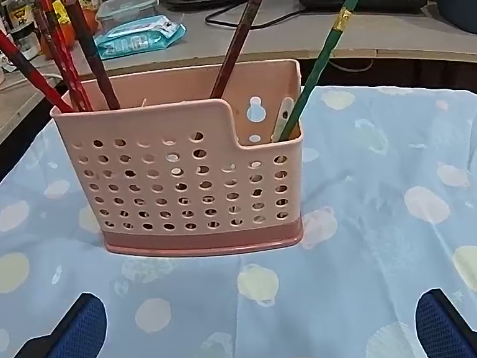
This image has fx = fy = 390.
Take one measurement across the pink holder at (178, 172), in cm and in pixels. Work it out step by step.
Real span ≈ 15.8 cm
Opposite edges: (173, 69), (192, 255)
Apparent span = sqrt((192 - 173)^2 + (255 - 69)^2) = 187 px
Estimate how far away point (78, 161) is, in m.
0.276
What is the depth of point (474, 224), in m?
0.321
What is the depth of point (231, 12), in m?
0.821
